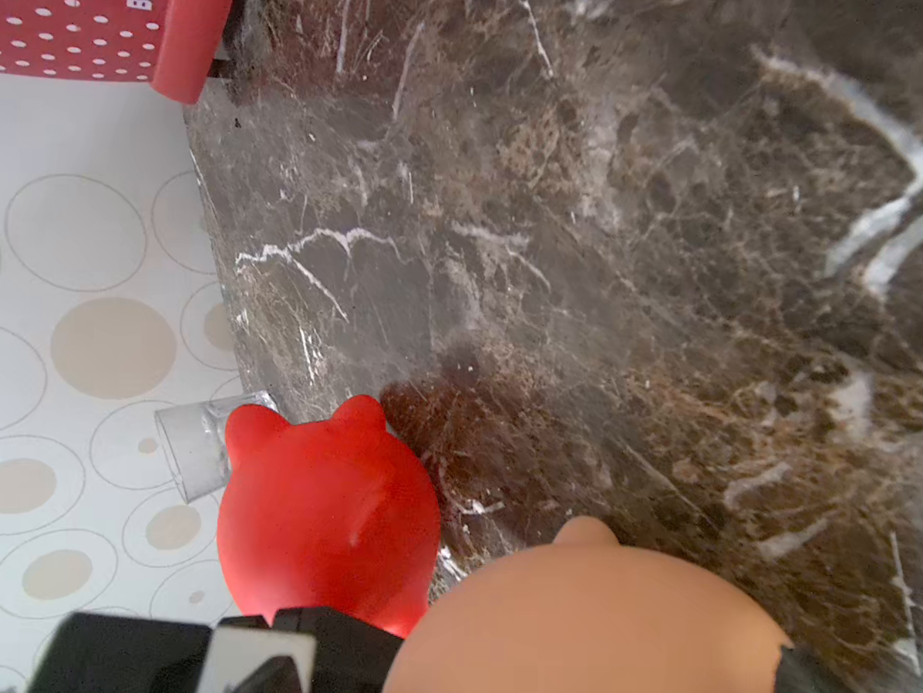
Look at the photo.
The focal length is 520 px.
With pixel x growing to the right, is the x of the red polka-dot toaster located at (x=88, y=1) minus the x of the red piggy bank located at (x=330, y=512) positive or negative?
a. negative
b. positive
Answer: a
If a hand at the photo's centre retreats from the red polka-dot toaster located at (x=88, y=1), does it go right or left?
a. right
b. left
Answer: a
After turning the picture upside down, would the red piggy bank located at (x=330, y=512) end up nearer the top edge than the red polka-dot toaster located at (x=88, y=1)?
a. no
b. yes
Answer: b
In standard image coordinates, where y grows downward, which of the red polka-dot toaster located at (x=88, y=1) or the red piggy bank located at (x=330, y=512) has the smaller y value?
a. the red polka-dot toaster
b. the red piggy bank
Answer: a
